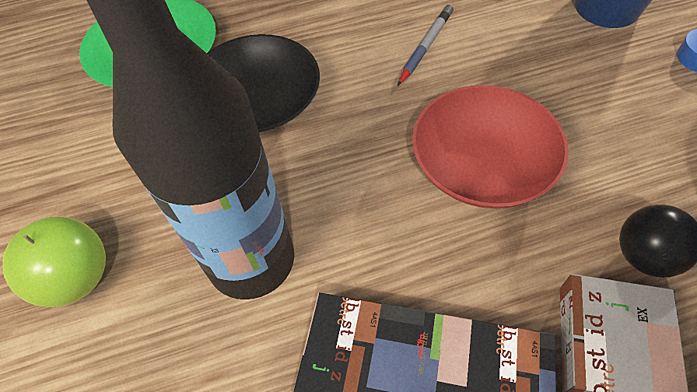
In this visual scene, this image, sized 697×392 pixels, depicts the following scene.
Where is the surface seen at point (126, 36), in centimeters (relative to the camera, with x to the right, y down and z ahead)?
(-9.6, -6.9, 22.4)

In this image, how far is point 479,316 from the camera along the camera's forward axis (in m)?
0.410

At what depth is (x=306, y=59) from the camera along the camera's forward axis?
0.542 metres

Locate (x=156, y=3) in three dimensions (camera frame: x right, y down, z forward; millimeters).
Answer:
(-82, -83, 224)

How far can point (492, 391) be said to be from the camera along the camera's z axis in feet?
1.164

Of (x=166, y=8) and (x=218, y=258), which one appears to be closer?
(x=166, y=8)

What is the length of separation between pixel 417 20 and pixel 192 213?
0.398m

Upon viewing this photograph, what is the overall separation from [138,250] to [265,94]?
20.1 cm

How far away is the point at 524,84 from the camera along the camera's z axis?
53.8cm

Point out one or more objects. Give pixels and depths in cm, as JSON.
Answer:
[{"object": "pen", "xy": [425, 43], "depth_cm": 56.2}, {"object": "bowl", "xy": [490, 146], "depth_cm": 49.3}, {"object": "ball", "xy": [660, 240], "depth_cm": 38.3}]

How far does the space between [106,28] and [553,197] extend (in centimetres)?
38.2

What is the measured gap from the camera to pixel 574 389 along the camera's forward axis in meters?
0.356

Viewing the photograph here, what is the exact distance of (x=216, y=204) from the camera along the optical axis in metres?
0.304

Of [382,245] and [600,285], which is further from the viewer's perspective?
[382,245]

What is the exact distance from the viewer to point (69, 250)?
39.3 centimetres

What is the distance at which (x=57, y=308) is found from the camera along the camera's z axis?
0.431 m

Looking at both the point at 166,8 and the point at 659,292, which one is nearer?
the point at 166,8

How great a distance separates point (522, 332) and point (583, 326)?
44 millimetres
